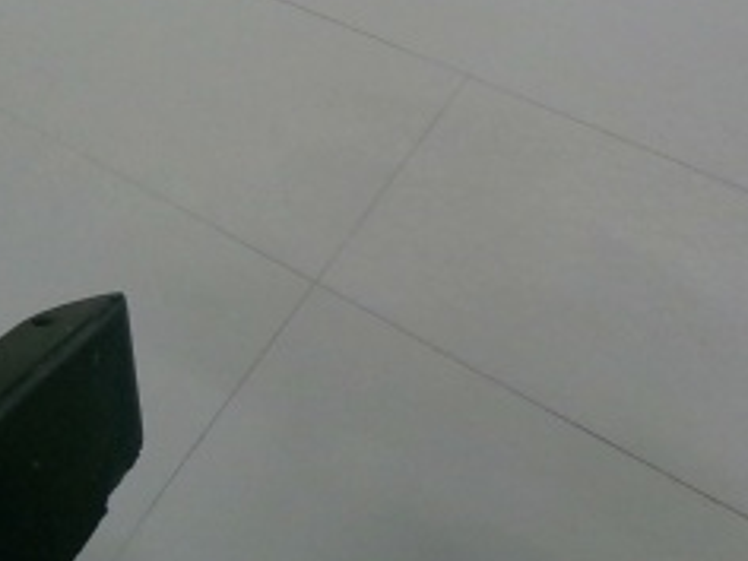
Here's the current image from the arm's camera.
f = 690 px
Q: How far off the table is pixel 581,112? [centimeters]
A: 0.0 cm
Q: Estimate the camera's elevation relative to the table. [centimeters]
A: 18.5 cm
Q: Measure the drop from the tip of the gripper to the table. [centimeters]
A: 8.1 cm
